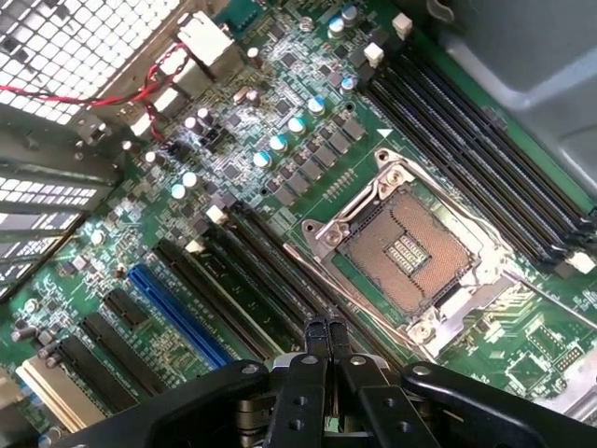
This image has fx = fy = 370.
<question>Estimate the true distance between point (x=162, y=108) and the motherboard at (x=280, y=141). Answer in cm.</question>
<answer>Estimated: 6.4 centimeters.</answer>
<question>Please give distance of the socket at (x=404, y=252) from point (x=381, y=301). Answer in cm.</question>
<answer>Approximately 3.0 centimeters.</answer>
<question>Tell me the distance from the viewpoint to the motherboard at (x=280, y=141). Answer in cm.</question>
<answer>Approximately 19.6 centimeters.</answer>
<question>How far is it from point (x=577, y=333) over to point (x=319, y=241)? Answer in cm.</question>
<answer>I'd say 14.7 centimeters.</answer>
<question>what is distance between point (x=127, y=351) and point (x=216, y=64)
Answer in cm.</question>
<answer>About 16.6 centimeters.</answer>
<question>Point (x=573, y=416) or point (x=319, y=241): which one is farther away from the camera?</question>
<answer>It's point (x=319, y=241).</answer>
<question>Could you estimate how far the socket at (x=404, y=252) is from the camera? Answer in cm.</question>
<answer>Roughly 19.9 centimeters.</answer>
